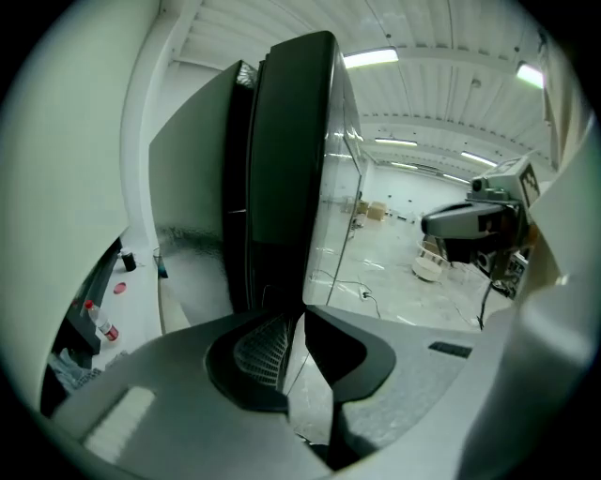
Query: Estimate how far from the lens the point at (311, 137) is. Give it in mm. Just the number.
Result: 78
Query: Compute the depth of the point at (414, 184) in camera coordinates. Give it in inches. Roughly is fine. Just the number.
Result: 194
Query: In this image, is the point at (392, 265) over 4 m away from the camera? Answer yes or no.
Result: no
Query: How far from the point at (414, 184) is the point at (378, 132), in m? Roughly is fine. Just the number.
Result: 3.26
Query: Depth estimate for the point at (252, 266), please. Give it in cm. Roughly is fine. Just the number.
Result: 10
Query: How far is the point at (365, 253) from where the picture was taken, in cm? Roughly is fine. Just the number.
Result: 225
